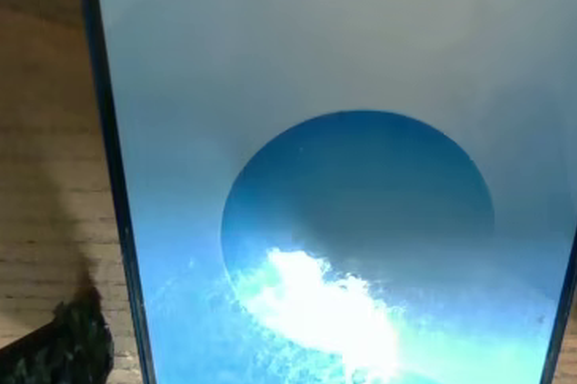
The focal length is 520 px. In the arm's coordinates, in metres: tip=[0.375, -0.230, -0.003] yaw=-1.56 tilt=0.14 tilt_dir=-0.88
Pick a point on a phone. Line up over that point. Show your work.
Phone: at (362, 48)
Going straight down, the gripper lands at: (340, 345)
Error right in the picture: about 0.004 m
Error up in the picture: about 0.055 m
Picture right, in the arm's axes = (cos(yaw), sin(yaw)) = (cos(-1.56), sin(-1.56)) = (0.011, -1.000)
Picture up, in the arm's axes = (-sin(yaw), cos(yaw)) = (1.000, 0.011)
Move = error right * picture right + error up * picture up = 0.004 * (0.011, -1.000) + 0.055 * (1.000, 0.011) = (0.055, -0.003) m
New position = tip + move = (0.375, -0.230) + (0.055, -0.003) = (0.430, -0.233) m
Distance to move = sqrt(0.055^2 + (-0.003)^2) = 0.055 m
Lined up already (within 0.02 m)? 0.055 >= 0.02, so no
